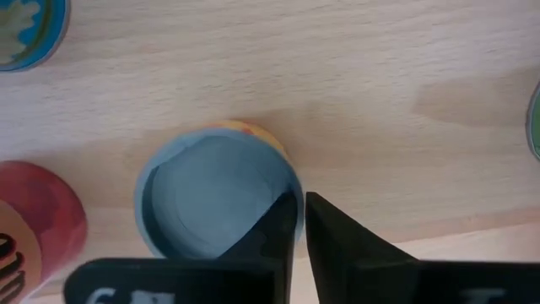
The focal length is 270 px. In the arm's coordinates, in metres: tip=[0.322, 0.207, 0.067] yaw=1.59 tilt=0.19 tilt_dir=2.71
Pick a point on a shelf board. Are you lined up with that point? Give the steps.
Shelf board: at (380, 100)
Going straight down, the gripper lands at: (288, 183)
Gap right in the picture ≈ 0.042 m
Gap up in the picture ≈ 0.041 m
Picture right, in the arm's axes = (cos(yaw), sin(yaw)) = (cos(1.59), sin(1.59)) = (-0.019, 1.000)
Picture up, in the arm's axes = (-sin(yaw), cos(yaw)) = (-1.000, -0.019)
Move = gap right · picture right + gap up · picture up = 0.042 · (-0.019, 1.000) + 0.041 · (-1.000, -0.019) = (-0.042, 0.041) m
Target = tip + move = (0.322, 0.207) + (-0.042, 0.041) = (0.280, 0.248) m
Length of the move = √((-0.042)² + 0.041²) = 0.059 m
Lined up (within 0.02 m)? 0.059 ≥ 0.02, so no
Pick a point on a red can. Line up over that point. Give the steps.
Red can: at (38, 214)
Going straight down, the gripper lands at: (288, 183)
Gap right in the picture ≈ -0.108 m
Gap up in the picture ≈ -0.006 m
Picture right, in the arm's axes = (cos(yaw), sin(yaw)) = (cos(1.59), sin(1.59)) = (-0.019, 1.000)
Picture up, in the arm's axes = (-sin(yaw), cos(yaw)) = (-1.000, -0.019)
Move = gap right · picture right + gap up · picture up = -0.108 · (-0.019, 1.000) + (-0.006) · (-1.000, -0.019) = (0.008, -0.108) m
Target = tip + move = (0.322, 0.207) + (0.008, -0.108) = (0.330, 0.099) m
Length of the move = √(0.008² + (-0.108)²) = 0.108 m
Lined up already (within 0.02 m)? 0.108 ≥ 0.02, so no
